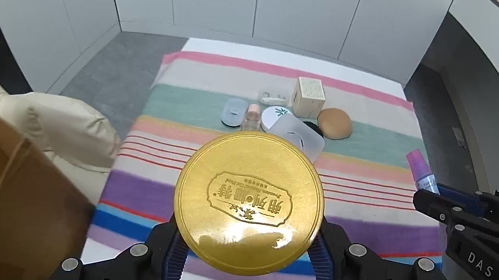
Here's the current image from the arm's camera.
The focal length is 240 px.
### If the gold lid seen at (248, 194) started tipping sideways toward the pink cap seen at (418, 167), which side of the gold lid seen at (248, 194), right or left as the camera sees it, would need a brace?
right

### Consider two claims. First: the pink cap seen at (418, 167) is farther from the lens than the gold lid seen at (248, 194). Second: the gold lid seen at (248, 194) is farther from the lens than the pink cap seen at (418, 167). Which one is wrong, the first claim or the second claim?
the second claim

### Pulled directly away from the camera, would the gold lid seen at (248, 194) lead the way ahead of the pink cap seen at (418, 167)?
no

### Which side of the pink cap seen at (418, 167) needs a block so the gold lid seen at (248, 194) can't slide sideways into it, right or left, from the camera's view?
left

